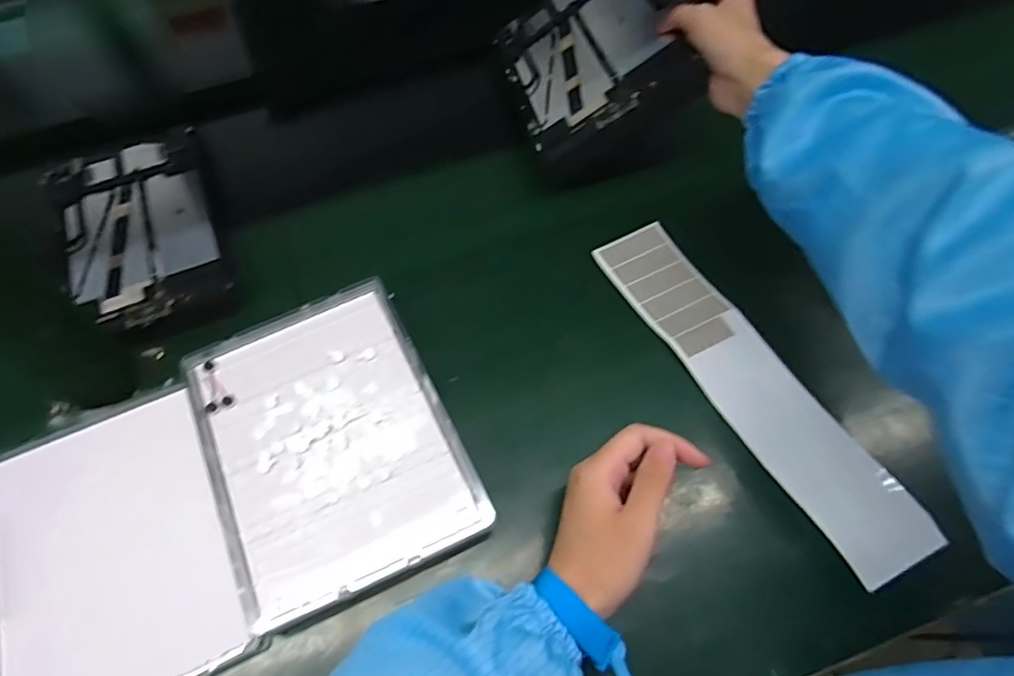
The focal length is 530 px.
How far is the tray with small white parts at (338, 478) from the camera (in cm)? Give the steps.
Endpoints: (261, 328), (379, 585)
Real size ≈ 20.9 cm
Apparent size = √((379 − 261)² + (585 − 328)²) = 283 px
Depth = focal length × real size / apparent size = 530 × 20.9 / 283 = 39.1 cm
